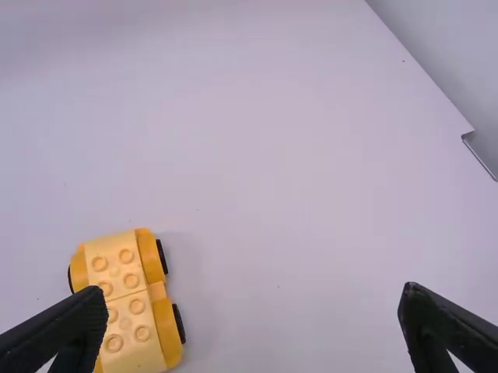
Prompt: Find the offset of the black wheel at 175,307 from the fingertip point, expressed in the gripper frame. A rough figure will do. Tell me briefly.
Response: 51 mm to the left, 88 mm down and 80 mm forward in the hand's frame.

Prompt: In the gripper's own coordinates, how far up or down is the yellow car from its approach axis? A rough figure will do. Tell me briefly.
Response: The yellow car is 83 mm down.

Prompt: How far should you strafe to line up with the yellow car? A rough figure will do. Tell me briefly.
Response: 63 mm to the left, more or less.

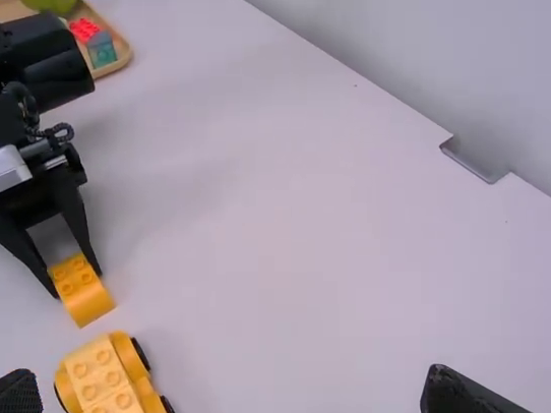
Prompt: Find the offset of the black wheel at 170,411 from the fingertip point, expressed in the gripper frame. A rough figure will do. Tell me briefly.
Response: 38 mm to the left, 137 mm down and 114 mm forward in the hand's frame.

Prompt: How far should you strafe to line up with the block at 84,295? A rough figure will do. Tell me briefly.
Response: 111 mm to the left, more or less.

